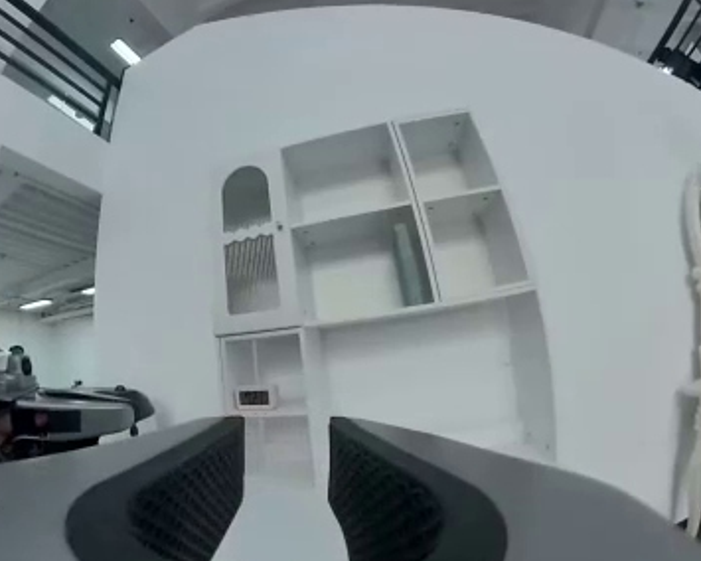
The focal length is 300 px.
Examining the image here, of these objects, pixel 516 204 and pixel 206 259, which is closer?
pixel 516 204

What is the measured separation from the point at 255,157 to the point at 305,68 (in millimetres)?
865

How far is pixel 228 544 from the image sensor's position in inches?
20.34

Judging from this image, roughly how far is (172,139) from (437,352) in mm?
1858

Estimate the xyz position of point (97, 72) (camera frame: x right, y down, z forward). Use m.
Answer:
(-2.133, -1.878, 1.686)

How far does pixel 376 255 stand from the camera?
1162mm

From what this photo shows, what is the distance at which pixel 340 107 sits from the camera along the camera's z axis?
1346 millimetres

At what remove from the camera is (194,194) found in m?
1.391

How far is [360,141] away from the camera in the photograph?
3.480 feet

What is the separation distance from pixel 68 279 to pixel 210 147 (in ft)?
11.563

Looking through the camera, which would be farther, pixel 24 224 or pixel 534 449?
pixel 24 224

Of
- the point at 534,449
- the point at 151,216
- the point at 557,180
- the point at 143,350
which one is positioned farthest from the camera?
the point at 151,216

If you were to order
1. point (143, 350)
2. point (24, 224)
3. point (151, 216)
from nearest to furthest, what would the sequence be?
point (143, 350), point (151, 216), point (24, 224)

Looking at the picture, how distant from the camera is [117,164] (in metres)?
1.594

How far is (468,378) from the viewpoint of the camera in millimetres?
1074

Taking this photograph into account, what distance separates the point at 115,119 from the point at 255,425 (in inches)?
97.83

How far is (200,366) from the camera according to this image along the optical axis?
120.1cm

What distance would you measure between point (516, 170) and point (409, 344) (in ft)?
2.717

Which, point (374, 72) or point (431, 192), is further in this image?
point (374, 72)

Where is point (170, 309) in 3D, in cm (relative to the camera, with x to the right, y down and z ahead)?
(-87.0, 14.8, 128.3)

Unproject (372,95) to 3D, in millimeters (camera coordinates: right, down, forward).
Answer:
(135, -896, 1334)

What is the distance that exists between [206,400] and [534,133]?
186.1 cm

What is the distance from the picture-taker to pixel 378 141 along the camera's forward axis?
3.563ft
